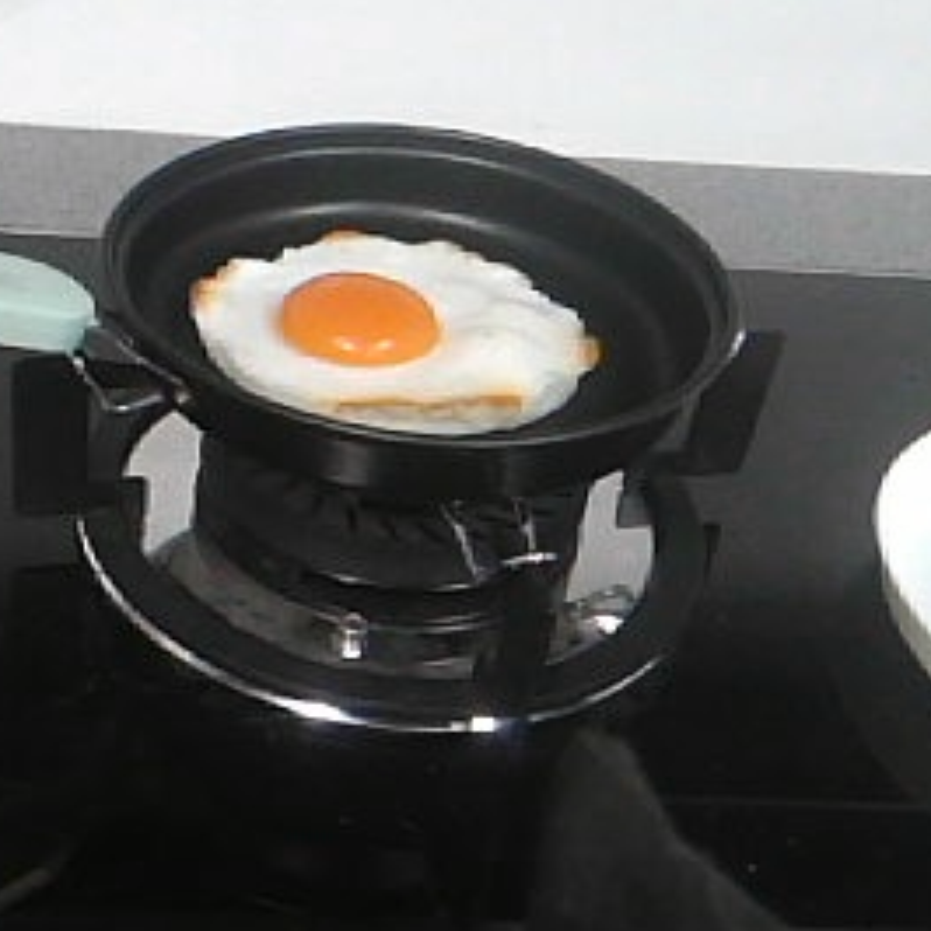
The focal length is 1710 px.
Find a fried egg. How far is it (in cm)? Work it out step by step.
Position in the image: (383, 330)
Endpoints: (189, 307), (595, 358)
Size in pixels = sqrt((595 - 189)^2 + (358 - 307)^2) = 409 px
Physical size ≈ 10.7 cm
Depth = focal length * physical size / size in pixels = 1710 * 10.7 / 409 = 44.7 cm
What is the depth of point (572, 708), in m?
0.436
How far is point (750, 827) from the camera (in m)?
0.413
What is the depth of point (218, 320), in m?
0.447
